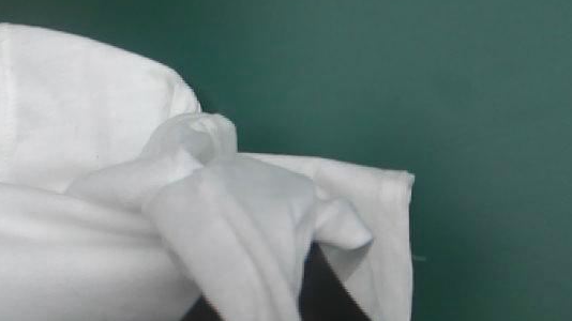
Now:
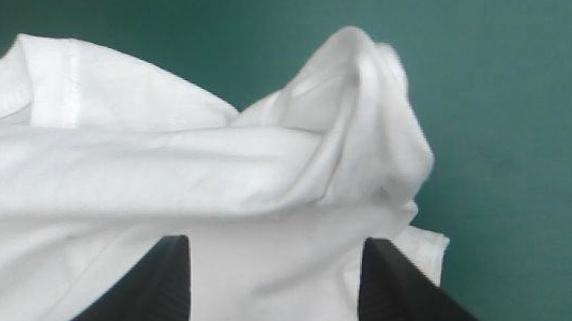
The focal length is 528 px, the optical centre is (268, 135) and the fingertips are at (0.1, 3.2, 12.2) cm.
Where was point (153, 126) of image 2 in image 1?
[93, 102]
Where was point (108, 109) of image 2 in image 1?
[47, 90]
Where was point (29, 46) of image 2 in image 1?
out of view
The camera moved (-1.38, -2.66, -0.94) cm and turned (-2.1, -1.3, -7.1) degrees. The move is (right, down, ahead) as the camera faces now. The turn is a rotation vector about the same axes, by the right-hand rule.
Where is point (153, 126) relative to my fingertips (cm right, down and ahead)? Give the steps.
In image 1: (93, 102)
Lens distortion: small
Without the rotation = (93, 102) rotated by (2.1, 1.3, 7.1) degrees = (112, 62)
Shift in y = 62 − 126 = -64 px
Pixels from centre = 62 − 135 = -73 px
Depth = (focal length × move down − pixels from centre × move ahead) ÷ shift = (528 × (-2.66) − (-73) × (-0.94)) ÷ (-64) = (-1404.48 − 68.62) ÷ (-64) = -1473.1 ÷ (-64) = 23.0 cm
Right of the camera = (x − centre x) × depth ÷ focal length = (153 − 268) × 23.0 ÷ 528 = -5.0 cm
Down from the camera = (y − centre y) × depth ÷ focal length = (126 − 135) × 23.0 ÷ 528 = -0.4 cm
From the fingertips = (right, down, depth) − fingertips = (-5.0, -0.4, 23.0) − (0.1, 3.2, 12.2) = (-5.1, -3.6, 10.8) cm
Between the fingers? no
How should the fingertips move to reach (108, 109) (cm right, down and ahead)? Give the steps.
In image 1: (47, 90)
Lens distortion: small
Without the rotation = (47, 90) rotated by (2.1, 1.3, 7.1) degrees = (68, 45)
Shift in y = 45 − 109 = -64 px
Pixels from centre = 45 − 135 = -90 px
Depth = (focal length × move down − pixels from centre × move ahead) ÷ shift = (528 × (-2.66) − (-90) × (-0.94)) ÷ (-64) = (-1404.48 − 84.6) ÷ (-64) = -1489.08 ÷ (-64) = 23.3 cm
Right of the camera = (x − centre x) × depth ÷ focal length = (108 − 268) × 23.3 ÷ 528 = -7.1 cm
Down from the camera = (y − centre y) × depth ÷ focal length = (109 − 135) × 23.3 ÷ 528 = -1.1 cm
From the fingertips = (right, down, depth) − fingertips = (-7.1, -1.1, 23.3) − (0.1, 3.2, 12.2) = (-7.2, -4.3, 11.1) cm
Between the fingers? no
